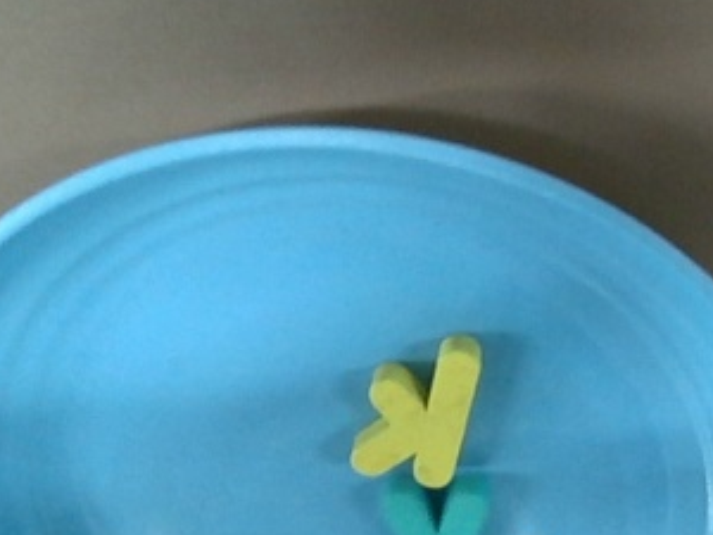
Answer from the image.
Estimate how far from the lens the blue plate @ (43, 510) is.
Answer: about 20.9 centimetres
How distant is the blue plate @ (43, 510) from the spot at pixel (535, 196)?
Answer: about 13.3 centimetres
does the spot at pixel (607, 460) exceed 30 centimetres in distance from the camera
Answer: no
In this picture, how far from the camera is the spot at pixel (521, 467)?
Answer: about 19.3 centimetres
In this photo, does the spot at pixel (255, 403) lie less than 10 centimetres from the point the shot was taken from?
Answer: no
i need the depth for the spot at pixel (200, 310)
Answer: about 18.7 centimetres
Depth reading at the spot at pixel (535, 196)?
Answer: about 15.0 centimetres
